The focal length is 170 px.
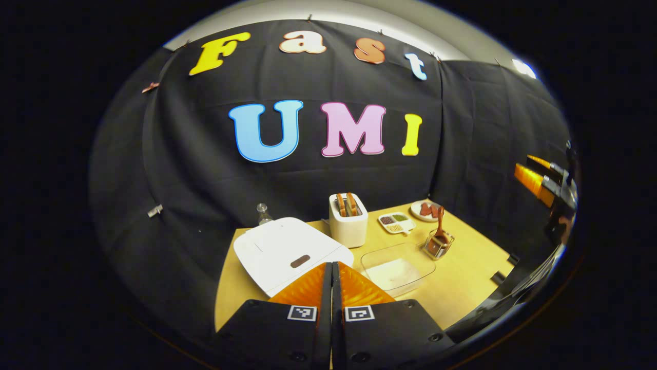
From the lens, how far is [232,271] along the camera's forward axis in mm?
479

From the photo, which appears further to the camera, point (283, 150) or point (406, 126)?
point (406, 126)

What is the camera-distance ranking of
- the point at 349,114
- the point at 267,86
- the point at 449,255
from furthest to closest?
the point at 349,114 → the point at 267,86 → the point at 449,255

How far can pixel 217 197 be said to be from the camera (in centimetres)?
67.0

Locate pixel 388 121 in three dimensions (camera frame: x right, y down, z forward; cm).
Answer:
(32.4, -41.6, 78.7)

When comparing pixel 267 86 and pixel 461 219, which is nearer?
pixel 267 86

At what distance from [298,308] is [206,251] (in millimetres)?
1070

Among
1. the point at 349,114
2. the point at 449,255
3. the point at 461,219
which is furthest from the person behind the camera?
the point at 461,219

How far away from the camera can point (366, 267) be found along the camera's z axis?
0.498m

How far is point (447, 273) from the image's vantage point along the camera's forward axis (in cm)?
40.9

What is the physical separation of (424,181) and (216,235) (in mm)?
1408

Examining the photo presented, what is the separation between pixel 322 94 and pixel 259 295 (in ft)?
3.093

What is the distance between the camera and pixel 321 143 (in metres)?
0.745

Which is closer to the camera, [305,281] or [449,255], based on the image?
[305,281]

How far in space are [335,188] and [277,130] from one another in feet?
1.440

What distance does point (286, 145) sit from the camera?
2.294 ft

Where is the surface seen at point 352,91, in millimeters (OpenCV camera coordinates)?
(116, -543, 674)

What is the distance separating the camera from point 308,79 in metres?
0.601

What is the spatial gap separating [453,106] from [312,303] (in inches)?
50.35

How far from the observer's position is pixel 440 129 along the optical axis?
0.916m

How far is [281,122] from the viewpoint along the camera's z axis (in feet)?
2.136

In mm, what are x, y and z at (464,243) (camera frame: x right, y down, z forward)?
(636, 294, 534)

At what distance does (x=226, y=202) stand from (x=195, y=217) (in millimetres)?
241
